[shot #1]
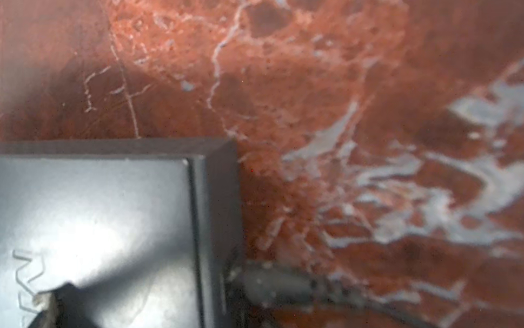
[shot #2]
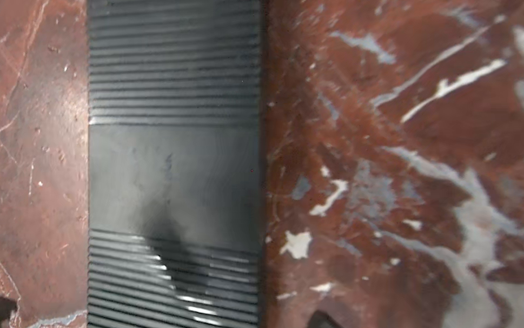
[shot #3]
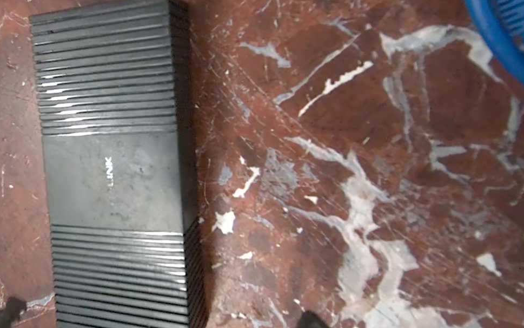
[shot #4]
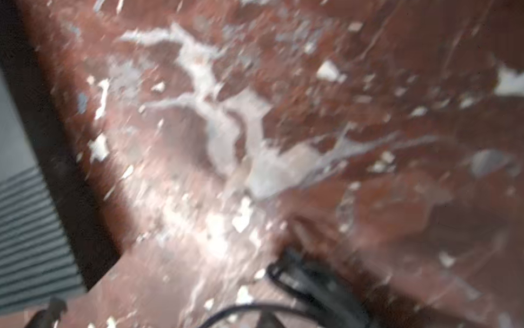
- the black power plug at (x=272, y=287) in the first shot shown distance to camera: 0.089m
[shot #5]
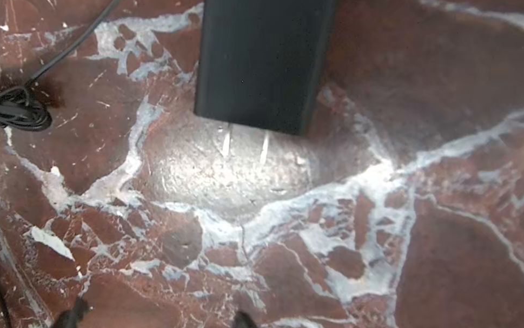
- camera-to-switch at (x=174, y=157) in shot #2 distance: 0.127m
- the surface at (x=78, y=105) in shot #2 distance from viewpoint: 0.155m
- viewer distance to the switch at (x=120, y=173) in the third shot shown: 0.144m
